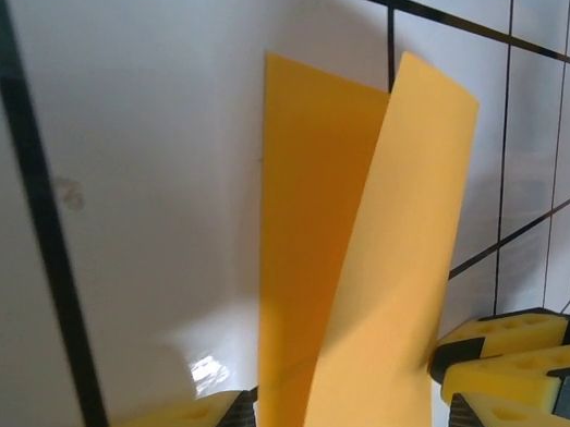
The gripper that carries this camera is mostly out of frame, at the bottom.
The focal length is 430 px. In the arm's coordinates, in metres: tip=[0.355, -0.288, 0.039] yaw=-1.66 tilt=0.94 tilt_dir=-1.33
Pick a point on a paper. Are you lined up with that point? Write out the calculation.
Paper: at (365, 421)
Spot straight below the gripper: (264, 373)
Gap right in the picture ≈ 0.036 m
Gap up in the picture ≈ -0.029 m
Picture right, in the arm's axes = (cos(yaw), sin(yaw)) = (cos(-1.66), sin(-1.66)) = (-0.089, -0.996)
Picture up, in the arm's axes = (-sin(yaw), cos(yaw)) = (0.996, -0.089)
Move = gap right * picture right + gap up * picture up = 0.036 * (-0.089, -0.996) + (-0.029) * (0.996, -0.089) = (-0.032, -0.033) m
Goal = tip + move = (0.355, -0.288) + (-0.032, -0.033) = (0.323, -0.321) m
Length of the move = sqrt((-0.032)^2 + (-0.033)^2) = 0.046 m
Lined up (within 0.02 m)? 0.046 >= 0.02, so no
